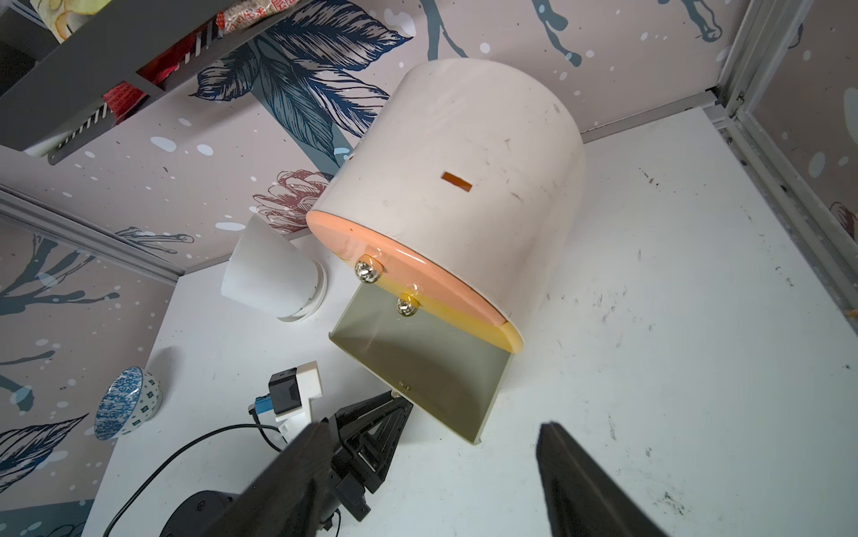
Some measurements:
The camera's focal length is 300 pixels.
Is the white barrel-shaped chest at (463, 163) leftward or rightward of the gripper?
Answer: right
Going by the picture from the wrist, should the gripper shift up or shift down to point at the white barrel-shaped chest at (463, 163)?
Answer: up
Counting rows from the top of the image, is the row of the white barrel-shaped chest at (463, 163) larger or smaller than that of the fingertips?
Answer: smaller
